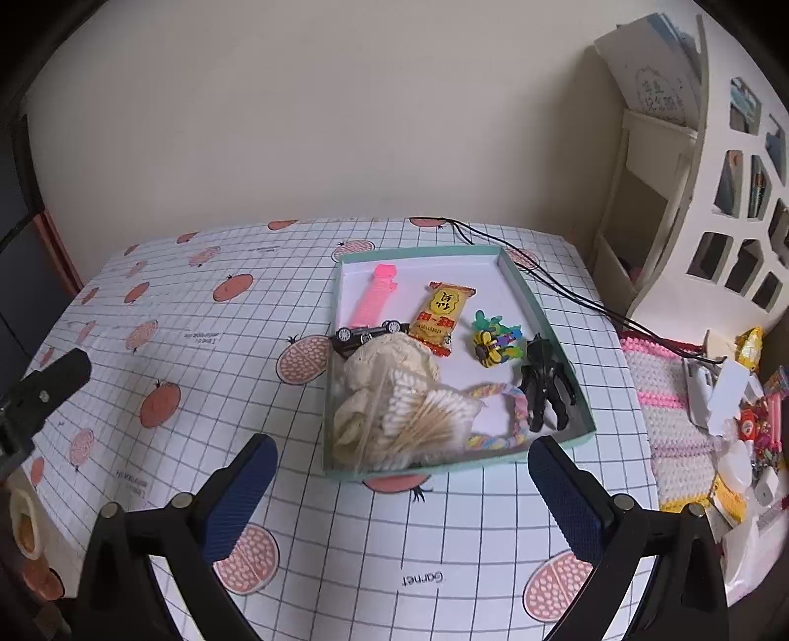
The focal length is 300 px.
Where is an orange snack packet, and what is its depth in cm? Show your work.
Pixel: (441, 315)
Endpoints: (421, 307), (456, 322)
Size in the image = √((456 - 421)² + (322 - 307)²) = 38 px
Real size ≈ 4.1 cm
Distance = focal length × real size / size in the image = 300 × 4.1 / 38 = 32.4 cm
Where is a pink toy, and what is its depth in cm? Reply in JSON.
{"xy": [374, 295], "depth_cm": 34.2}
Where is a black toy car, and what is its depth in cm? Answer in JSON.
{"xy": [367, 336], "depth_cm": 26.1}
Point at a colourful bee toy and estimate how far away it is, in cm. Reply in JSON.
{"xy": [493, 339], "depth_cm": 27.8}
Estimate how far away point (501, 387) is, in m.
0.257
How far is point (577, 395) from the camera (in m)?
0.244
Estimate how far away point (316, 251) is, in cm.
46.6
